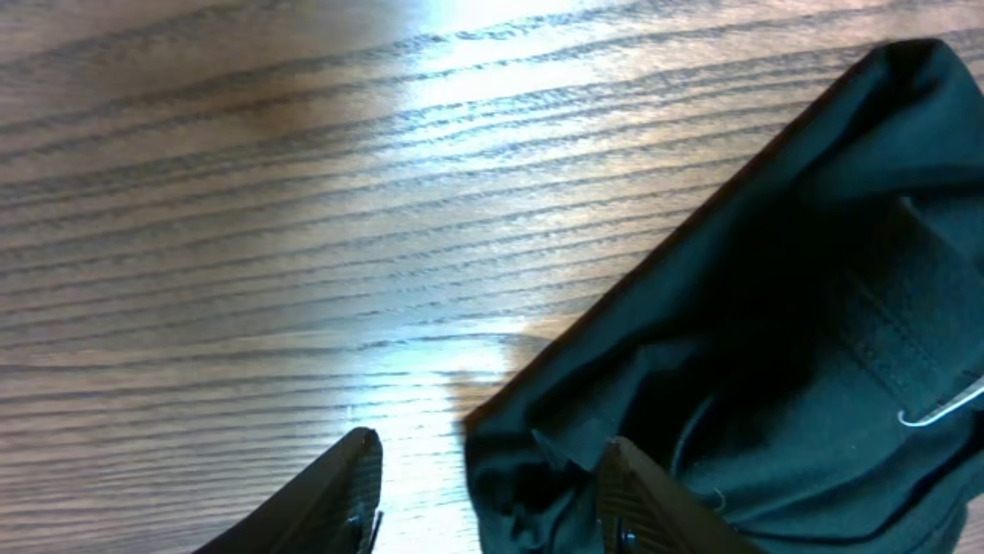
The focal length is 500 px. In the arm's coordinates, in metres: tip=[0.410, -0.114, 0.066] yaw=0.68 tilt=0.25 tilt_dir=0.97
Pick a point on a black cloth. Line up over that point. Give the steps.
Black cloth: at (858, 353)
Going straight down, the gripper lands at: (437, 298)
Gap right in the image ≈ 0.111 m
Gap up in the image ≈ -0.002 m
Image right, in the arm's axes = (cos(yaw), sin(yaw)) = (cos(0.68), sin(0.68)) = (0.778, 0.629)
Image up, in the arm's axes = (-sin(yaw), cos(yaw)) = (-0.629, 0.778)
Move = gap right × image right + gap up × image up = 0.111 × (0.778, 0.629) + (-0.002) × (-0.629, 0.778) = (0.088, 0.068) m
Target = tip + move = (0.410, -0.114) + (0.088, 0.068) = (0.498, -0.046) m
Length of the move = √(0.088² + 0.068²) = 0.111 m
Lined up already (within 0.02 m)? 0.111 ≥ 0.02, so no
